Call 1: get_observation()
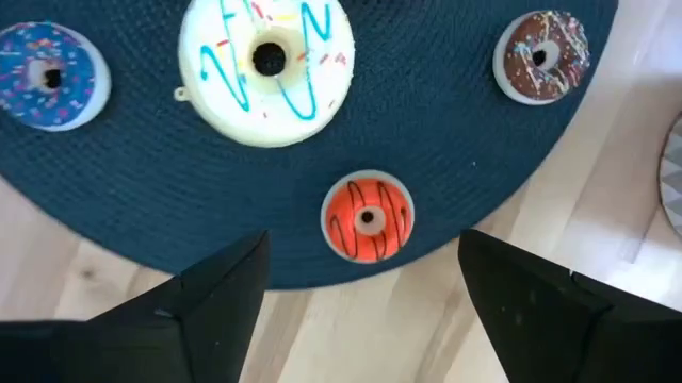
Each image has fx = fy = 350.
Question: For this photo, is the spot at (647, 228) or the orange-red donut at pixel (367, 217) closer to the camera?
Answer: The orange-red donut at pixel (367, 217).

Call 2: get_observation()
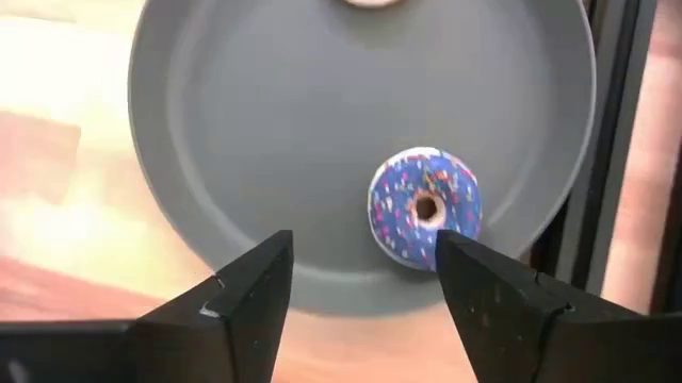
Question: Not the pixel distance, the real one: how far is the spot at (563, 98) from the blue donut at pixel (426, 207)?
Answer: Approximately 7.5 centimeters.

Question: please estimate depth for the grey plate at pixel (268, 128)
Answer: Approximately 16.5 centimeters.

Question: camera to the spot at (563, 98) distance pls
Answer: Approximately 14.7 centimeters.

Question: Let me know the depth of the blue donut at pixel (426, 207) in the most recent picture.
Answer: Approximately 14.9 centimeters.

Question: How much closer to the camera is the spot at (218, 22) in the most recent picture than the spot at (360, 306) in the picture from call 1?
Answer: 4.2 centimeters.

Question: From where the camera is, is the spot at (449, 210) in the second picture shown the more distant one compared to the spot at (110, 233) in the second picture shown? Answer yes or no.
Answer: No.

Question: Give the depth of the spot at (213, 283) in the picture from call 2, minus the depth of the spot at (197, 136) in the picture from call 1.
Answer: -11.4 centimeters.

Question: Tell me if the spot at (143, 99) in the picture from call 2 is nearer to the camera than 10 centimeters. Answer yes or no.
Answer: No.

